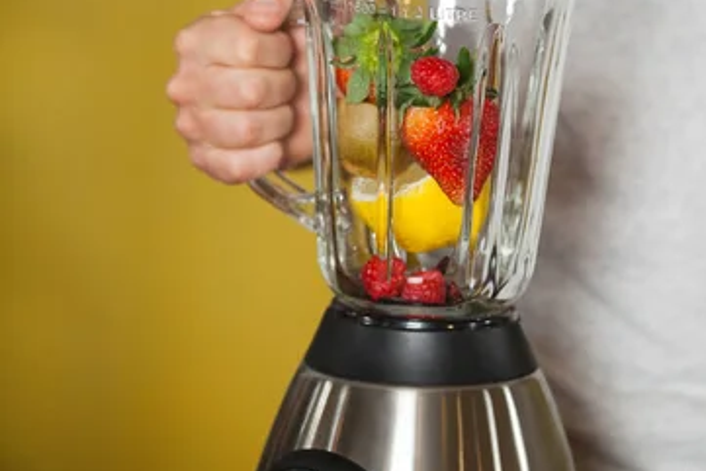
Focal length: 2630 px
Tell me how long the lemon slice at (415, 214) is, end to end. ~0.2 feet
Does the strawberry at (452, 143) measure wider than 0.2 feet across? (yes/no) no
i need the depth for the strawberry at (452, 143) ~4.4 feet
